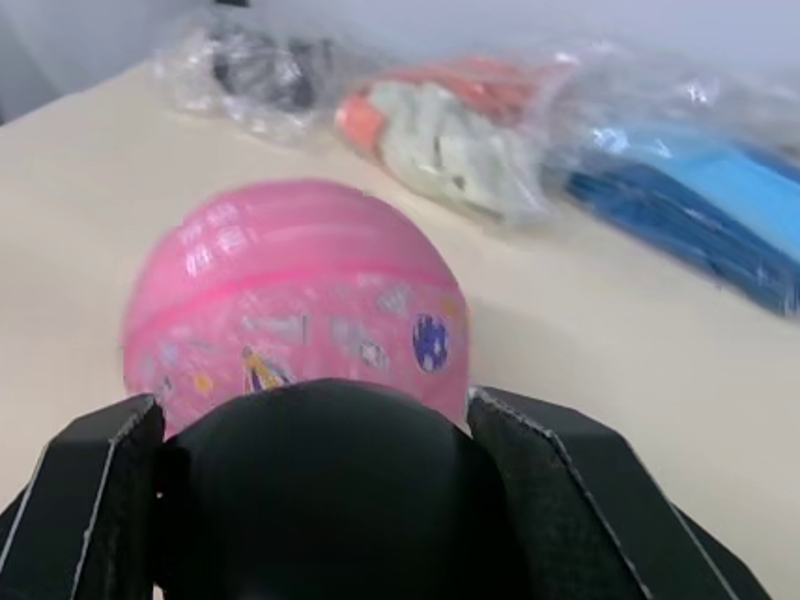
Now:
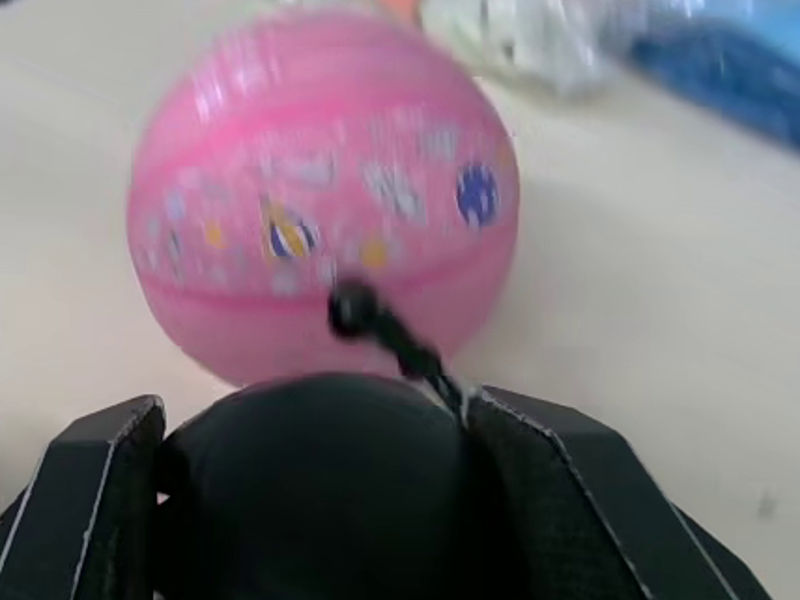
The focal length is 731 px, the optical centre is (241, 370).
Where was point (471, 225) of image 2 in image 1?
[427, 369]
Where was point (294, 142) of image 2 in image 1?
[271, 302]
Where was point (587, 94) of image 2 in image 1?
[530, 225]
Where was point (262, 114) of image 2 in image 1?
[243, 277]
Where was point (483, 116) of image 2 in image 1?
[435, 272]
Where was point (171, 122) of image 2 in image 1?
[161, 277]
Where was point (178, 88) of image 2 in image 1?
[167, 246]
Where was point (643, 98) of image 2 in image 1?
[581, 227]
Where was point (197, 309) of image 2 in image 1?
hidden
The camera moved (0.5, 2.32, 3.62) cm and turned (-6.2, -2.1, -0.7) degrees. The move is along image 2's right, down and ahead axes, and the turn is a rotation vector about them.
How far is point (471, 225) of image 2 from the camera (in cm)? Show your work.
Same point in image 1: (427, 369)
Lens distortion: small
Corrected for the turn = (427, 369) rotated by (6.2, 2.1, 0.7) degrees = (458, 292)
Parallax in y = 292 - 225 = 67 px
Pixels from centre = 292 - 370 = -78 px
Depth = (focal length × move down - pixels from centre × move ahead) / parallax = (731 × 2.32 - (-78) × 3.62) / 67 = (1695.92 - (-282.36)) / 67 = 1978.28 / 67 = 29.5 cm
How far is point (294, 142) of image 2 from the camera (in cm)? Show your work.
Same point in image 1: (271, 302)
Lens distortion: small
Corrected for the turn = (271, 302) rotated by (6.2, 2.1, 0.7) degrees = (300, 221)
Parallax in y = 221 - 142 = 79 px
Pixels from centre = 221 - 370 = -149 px
Depth = (focal length × move down - pixels from centre × move ahead) / parallax = (731 × 2.32 - (-149) × 3.62) / 79 = (1695.92 - (-539.38)) / 79 = 2235.3 / 79 = 28.3 cm
